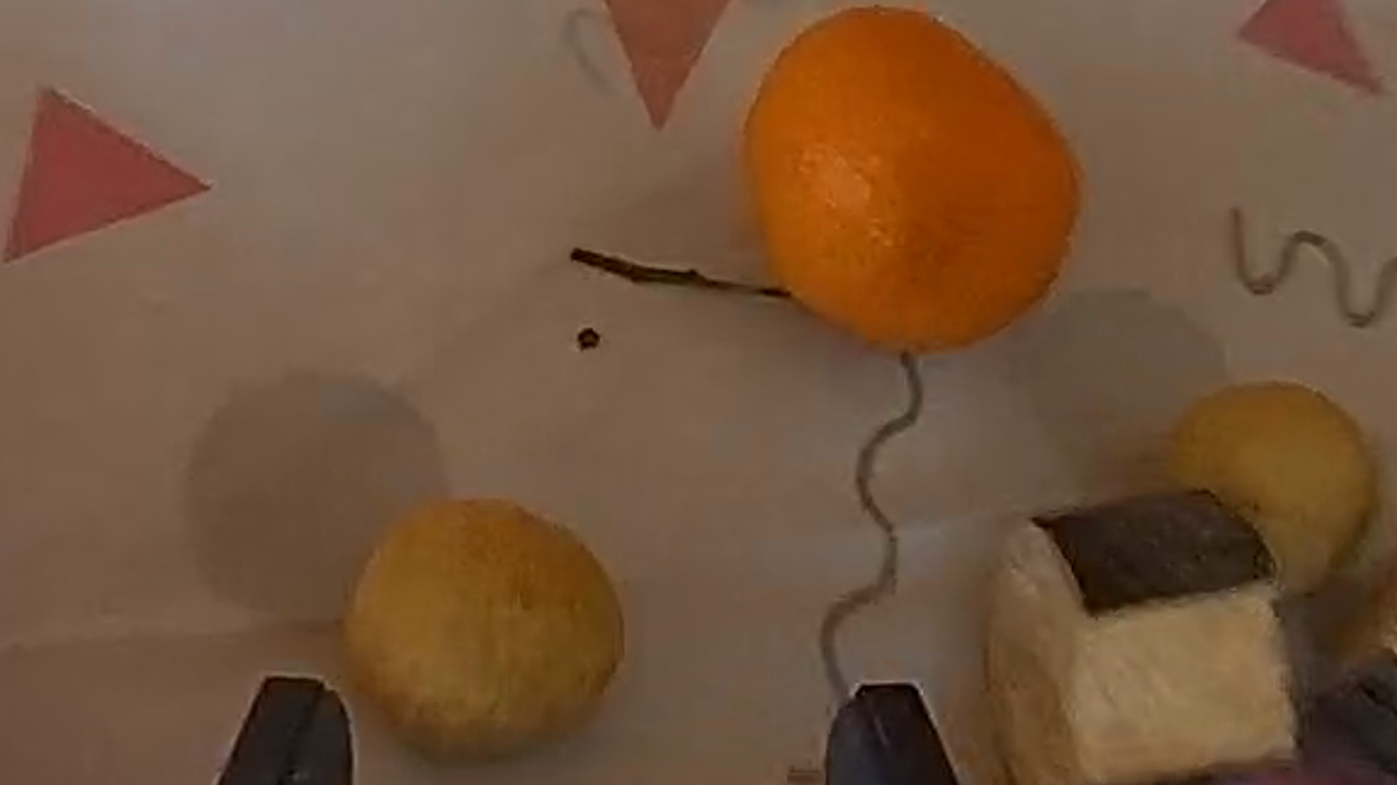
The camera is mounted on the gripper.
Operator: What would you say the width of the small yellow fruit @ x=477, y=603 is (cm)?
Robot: 2.7 centimeters
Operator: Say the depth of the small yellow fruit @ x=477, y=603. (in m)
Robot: 0.143 meters
